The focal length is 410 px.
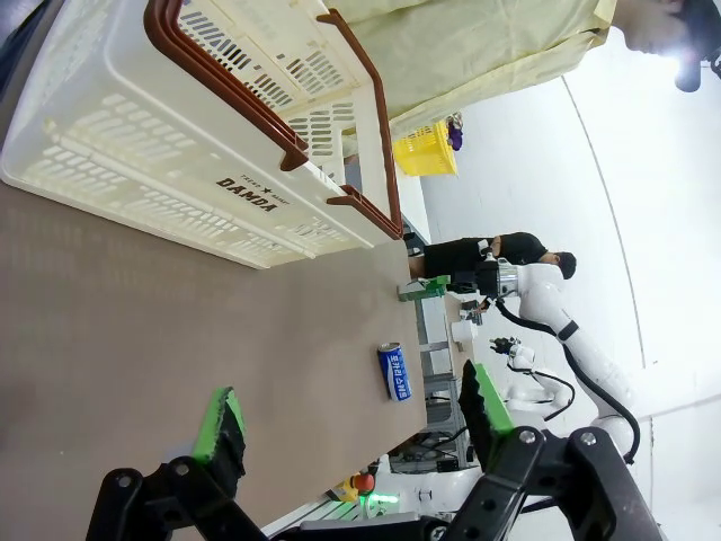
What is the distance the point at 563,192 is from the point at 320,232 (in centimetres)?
457.0

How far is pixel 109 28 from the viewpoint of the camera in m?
0.166

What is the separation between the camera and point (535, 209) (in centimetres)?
436.0

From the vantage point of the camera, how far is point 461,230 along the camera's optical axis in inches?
184.90

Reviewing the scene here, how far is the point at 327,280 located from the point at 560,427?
422.4 cm

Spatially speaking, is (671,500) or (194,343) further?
(671,500)

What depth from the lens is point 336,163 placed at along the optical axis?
53.4 cm

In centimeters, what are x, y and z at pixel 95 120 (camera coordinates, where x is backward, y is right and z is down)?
(-20.0, -16.2, -9.6)

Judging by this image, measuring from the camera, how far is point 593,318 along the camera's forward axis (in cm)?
395.0

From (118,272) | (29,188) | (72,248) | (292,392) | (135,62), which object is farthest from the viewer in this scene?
(292,392)

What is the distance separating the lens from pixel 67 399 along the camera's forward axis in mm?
260

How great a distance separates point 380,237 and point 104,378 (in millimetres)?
330

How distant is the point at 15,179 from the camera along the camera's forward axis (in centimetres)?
23.0

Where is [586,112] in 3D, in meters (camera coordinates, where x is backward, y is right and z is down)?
(-4.145, 2.745, -2.000)

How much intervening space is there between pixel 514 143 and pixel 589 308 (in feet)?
6.988

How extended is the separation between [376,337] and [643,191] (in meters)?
4.436

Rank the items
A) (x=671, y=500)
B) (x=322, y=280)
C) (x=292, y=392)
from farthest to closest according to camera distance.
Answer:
(x=671, y=500)
(x=322, y=280)
(x=292, y=392)

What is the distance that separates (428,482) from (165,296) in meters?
0.886

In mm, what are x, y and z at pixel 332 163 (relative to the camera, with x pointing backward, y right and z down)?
(-536, -37, -152)

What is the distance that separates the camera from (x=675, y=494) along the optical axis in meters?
3.148

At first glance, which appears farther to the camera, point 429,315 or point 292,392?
point 429,315

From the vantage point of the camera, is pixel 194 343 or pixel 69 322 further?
pixel 194 343

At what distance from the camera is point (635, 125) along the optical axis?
12.638 feet
